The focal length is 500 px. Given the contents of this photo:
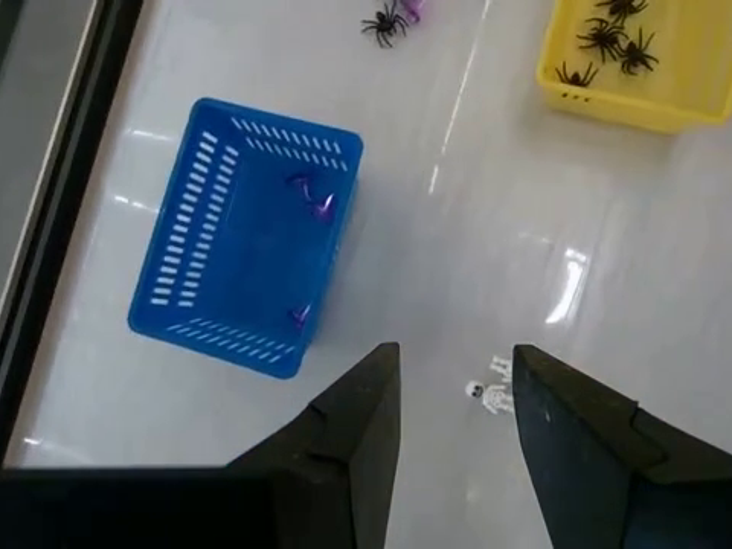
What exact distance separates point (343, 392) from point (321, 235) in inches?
10.93

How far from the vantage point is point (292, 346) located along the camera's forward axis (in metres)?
0.34

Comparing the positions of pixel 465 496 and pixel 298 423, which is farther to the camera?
pixel 465 496

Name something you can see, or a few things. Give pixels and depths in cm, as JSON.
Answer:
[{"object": "white trinket", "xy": [493, 398], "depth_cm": 32.1}, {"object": "blue basket", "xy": [249, 229], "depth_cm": 36.4}]

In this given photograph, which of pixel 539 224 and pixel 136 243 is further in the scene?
pixel 136 243

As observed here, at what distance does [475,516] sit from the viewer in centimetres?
32.1

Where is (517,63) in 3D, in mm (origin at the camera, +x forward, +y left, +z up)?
(340, -107, 149)

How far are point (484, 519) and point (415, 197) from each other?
22.3 cm

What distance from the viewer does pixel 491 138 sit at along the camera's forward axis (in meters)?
0.34

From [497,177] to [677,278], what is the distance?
13.7 centimetres

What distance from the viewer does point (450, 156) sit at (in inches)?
13.55

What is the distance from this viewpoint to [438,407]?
0.33 meters

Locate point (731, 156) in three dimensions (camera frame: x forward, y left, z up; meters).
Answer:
(0.307, -0.244, 0.079)

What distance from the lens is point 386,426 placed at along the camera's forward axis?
0.263ft

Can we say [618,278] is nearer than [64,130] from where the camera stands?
Yes

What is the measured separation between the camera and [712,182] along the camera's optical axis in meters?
0.31

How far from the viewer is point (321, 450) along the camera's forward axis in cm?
6.2

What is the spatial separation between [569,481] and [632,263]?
0.28 metres
